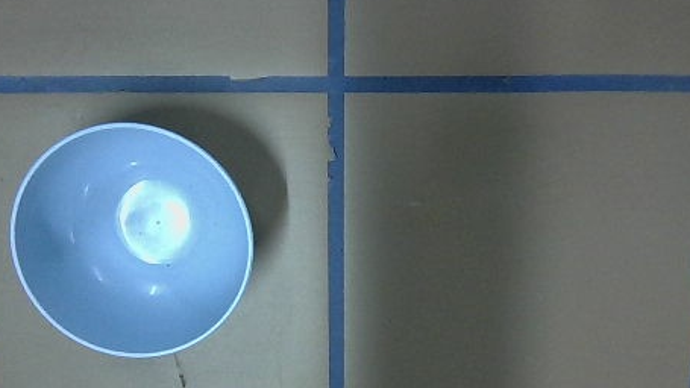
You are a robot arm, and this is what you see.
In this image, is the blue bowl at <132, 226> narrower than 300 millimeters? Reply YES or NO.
YES
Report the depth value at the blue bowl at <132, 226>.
around 44.5 centimeters
